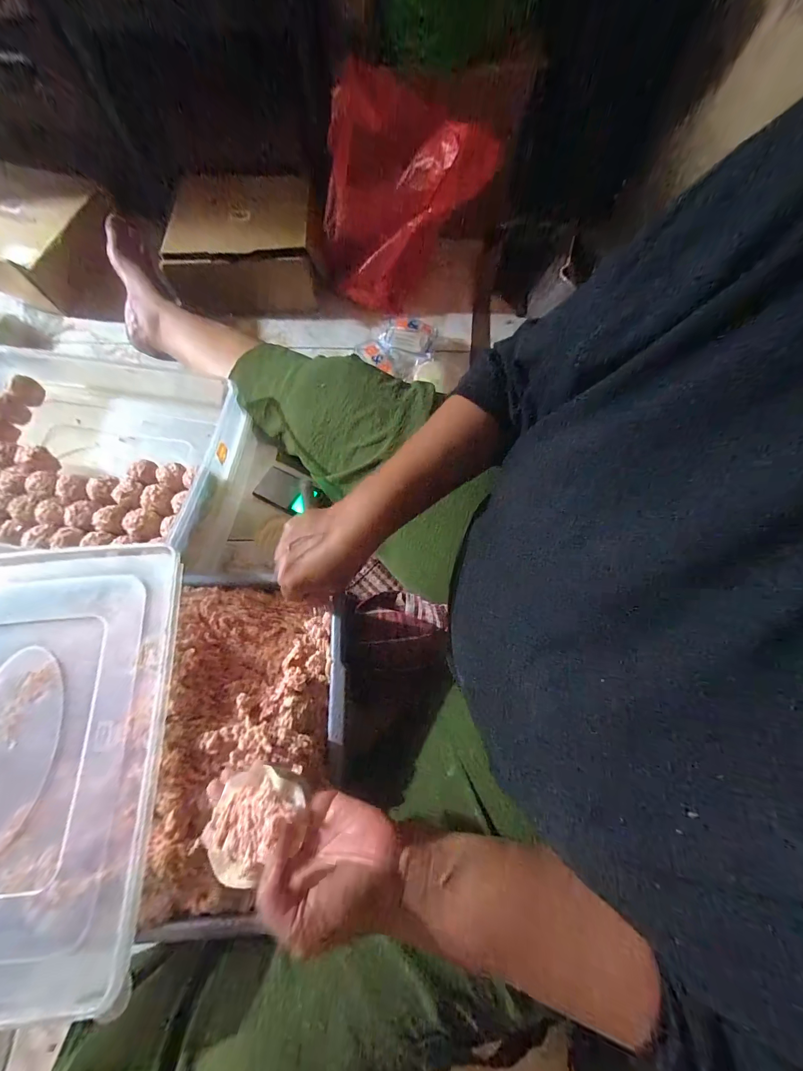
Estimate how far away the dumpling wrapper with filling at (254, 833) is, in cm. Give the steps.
Opposite edges: (289, 771), (220, 884)
True span: about 9.9 cm
Span in the image = sqrt((289 - 220)^2 + (884 - 771)^2) = 132 px
Focal length: about 350 px
Distance from the camera = focal length * true span / span in the image = 350 * 9.9 / 132 = 26.2 cm
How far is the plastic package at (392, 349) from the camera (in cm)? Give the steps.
Opposite edges: (377, 331), (430, 361)
True span: about 11.3 cm
Span in the image = sqrt((430 - 377)^2 + (361 - 331)^2) = 61 px
Distance from the camera = focal length * true span / span in the image = 350 * 11.3 / 61 = 64.8 cm
